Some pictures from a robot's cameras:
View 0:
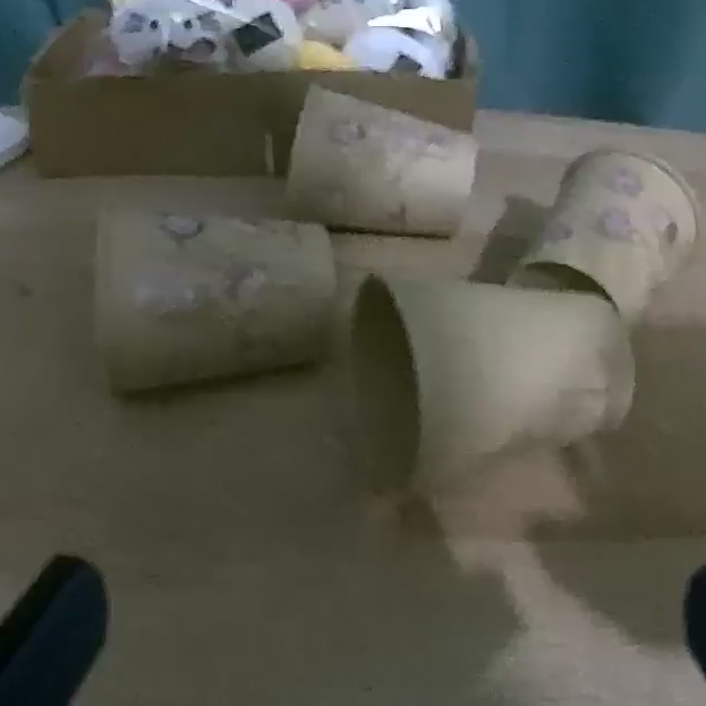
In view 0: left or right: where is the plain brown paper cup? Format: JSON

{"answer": "left"}

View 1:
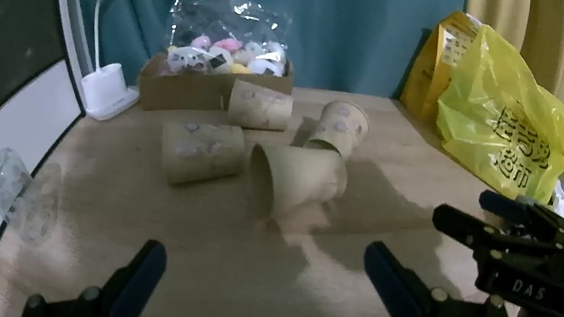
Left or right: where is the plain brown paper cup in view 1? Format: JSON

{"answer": "left"}

